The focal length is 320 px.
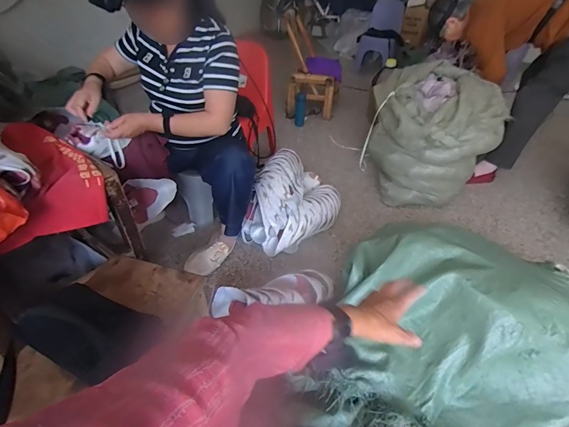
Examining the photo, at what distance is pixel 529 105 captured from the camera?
151.3 centimetres

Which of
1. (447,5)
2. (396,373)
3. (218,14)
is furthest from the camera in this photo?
(447,5)

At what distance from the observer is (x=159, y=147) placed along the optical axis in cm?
122.9

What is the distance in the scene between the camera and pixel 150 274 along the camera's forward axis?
2.337 feet

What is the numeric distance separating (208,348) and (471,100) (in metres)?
1.521

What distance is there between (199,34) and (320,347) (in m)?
1.053

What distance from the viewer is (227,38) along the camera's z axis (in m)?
1.083

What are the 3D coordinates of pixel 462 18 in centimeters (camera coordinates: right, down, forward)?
(95.1, -104.5, 168.7)

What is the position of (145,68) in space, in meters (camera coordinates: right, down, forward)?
(-0.487, -0.508, 1.123)

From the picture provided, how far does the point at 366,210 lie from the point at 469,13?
1144 millimetres

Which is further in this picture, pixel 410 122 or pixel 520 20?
pixel 520 20

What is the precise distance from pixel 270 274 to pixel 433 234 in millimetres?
602

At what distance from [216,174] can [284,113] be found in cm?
141.8

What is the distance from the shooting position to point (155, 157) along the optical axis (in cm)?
124.6

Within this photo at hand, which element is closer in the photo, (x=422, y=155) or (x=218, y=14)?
(x=218, y=14)

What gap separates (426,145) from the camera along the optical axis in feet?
4.399

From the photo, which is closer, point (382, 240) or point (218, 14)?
point (382, 240)

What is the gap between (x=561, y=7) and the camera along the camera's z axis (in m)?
1.372

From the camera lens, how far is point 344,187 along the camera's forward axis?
1685 millimetres

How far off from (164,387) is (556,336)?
0.948 m

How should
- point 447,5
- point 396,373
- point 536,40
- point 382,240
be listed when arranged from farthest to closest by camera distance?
point 447,5
point 536,40
point 382,240
point 396,373

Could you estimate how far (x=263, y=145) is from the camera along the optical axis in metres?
1.671

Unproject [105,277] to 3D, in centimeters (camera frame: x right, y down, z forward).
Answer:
(-39.1, 13.9, 71.4)
